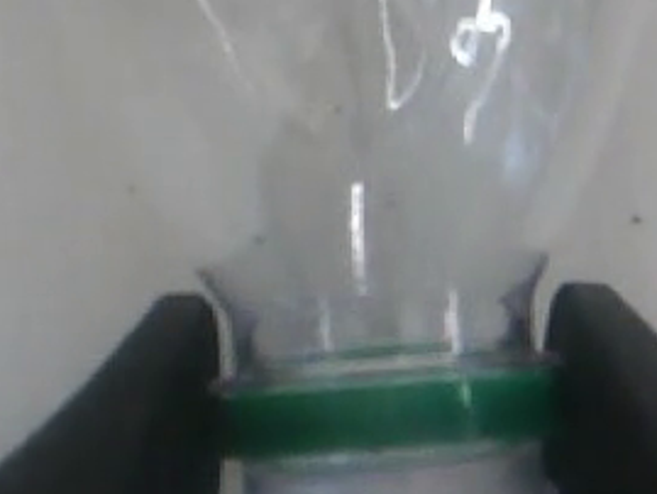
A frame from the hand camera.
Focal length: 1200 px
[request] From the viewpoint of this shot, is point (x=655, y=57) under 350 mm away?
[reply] yep
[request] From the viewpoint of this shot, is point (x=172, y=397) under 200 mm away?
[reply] yep
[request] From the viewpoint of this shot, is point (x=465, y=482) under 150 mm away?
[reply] yep
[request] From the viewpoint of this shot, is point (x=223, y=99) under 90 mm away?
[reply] nope
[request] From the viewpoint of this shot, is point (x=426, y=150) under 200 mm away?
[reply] yep
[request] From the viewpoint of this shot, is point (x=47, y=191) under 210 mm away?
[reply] yep
